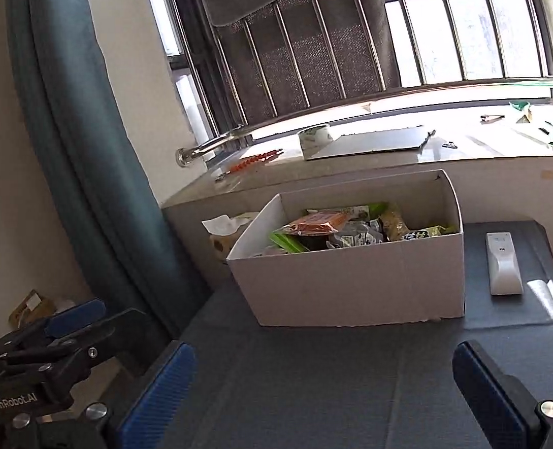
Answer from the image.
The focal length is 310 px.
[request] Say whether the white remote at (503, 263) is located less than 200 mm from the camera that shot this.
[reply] No
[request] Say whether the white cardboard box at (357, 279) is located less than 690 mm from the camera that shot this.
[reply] Yes
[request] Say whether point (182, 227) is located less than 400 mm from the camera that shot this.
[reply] No
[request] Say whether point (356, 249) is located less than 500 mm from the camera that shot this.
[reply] Yes
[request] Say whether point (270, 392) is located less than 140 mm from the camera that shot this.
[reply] No
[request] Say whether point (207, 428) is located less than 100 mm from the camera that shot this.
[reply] No
